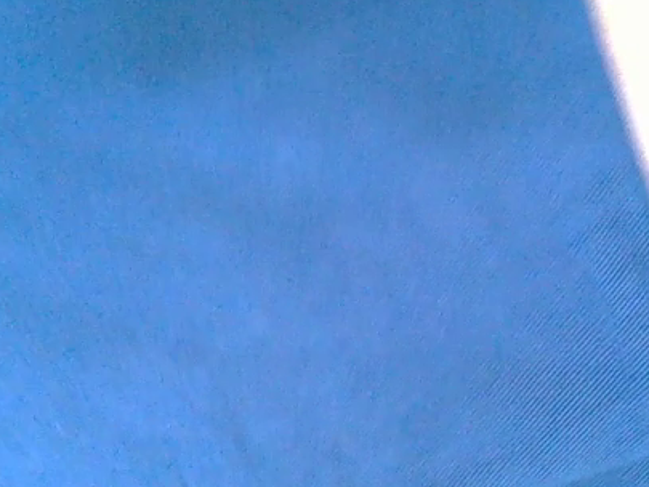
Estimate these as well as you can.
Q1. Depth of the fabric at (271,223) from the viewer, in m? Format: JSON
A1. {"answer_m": 0.185}

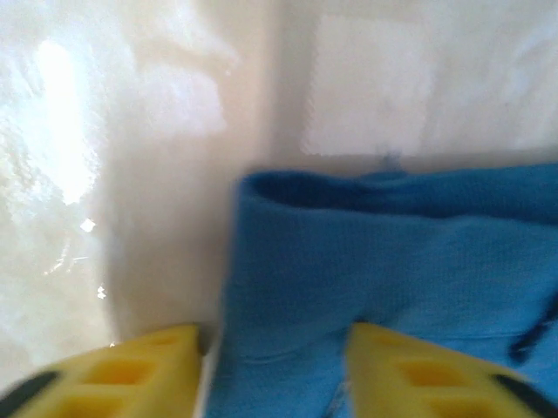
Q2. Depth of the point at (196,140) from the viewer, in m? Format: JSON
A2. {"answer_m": 0.068}

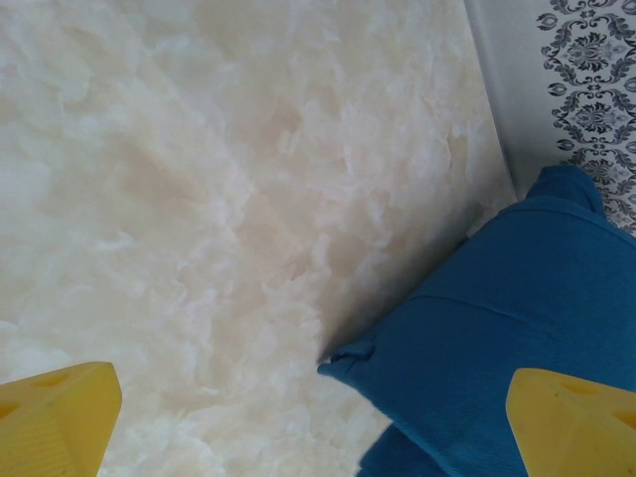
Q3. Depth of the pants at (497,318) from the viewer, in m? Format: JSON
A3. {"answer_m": 0.271}

